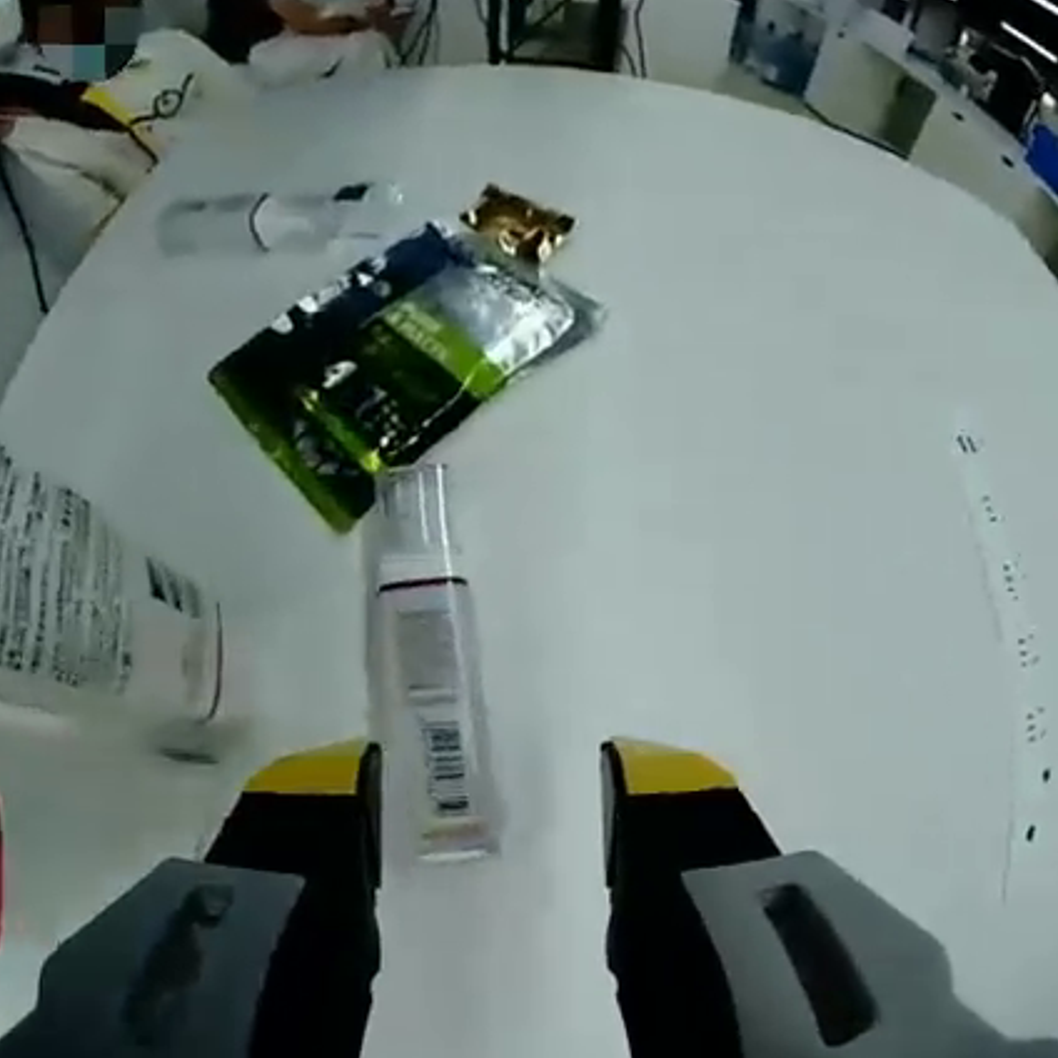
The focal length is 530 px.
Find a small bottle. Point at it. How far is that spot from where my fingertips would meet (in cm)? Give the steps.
Where the fingertips would meet: pixel (535, 729), depth ≈ 12.8 cm
Small bottle: pixel (440, 797), depth ≈ 12.8 cm
Forward = object depth − fingertip depth = 12.8 − 12.8 = 0.0 cm
Right of the fingertips ≈ -2.5 cm
Down from the fingertips ≈ 2.1 cm
Straight-line distance = √(forward² + right² + down²) = √(0.0² + (-2.5)² + 2.1²) = 3.3 cm
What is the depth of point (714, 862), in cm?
6.2
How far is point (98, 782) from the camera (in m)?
0.145
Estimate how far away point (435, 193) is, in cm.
29.0
